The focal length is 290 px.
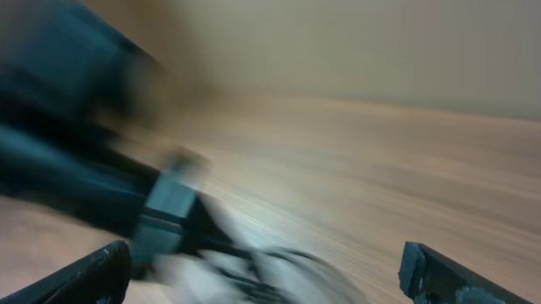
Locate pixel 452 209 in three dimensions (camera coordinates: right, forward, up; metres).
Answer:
(0.215, 0.334, -0.068)

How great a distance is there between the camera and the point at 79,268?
2.79 inches

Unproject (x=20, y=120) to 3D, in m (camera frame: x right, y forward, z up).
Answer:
(-0.142, 0.160, 0.018)

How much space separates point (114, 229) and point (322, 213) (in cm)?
25.6

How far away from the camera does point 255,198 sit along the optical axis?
1.396 ft

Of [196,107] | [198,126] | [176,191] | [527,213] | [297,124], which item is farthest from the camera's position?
[196,107]

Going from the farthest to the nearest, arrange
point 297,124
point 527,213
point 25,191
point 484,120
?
1. point 297,124
2. point 484,120
3. point 527,213
4. point 25,191

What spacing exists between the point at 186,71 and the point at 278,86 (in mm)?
376

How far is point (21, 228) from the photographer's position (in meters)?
0.497

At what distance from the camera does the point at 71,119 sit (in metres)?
0.171

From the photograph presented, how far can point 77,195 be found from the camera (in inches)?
6.82

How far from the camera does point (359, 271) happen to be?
0.989 ft

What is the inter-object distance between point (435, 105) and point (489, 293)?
0.522 meters

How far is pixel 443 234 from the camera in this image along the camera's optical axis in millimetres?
312

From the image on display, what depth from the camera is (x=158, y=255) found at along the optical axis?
18.8 cm

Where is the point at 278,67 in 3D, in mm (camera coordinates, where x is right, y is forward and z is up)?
(21, 708, 211)

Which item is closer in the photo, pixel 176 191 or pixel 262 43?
pixel 176 191

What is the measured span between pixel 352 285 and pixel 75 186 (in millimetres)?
263

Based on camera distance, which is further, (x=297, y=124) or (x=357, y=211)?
(x=297, y=124)

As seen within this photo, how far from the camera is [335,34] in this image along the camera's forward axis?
0.568m

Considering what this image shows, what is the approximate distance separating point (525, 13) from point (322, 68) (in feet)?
1.110

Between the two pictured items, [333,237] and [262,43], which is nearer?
[333,237]

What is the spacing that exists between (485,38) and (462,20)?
0.042 m
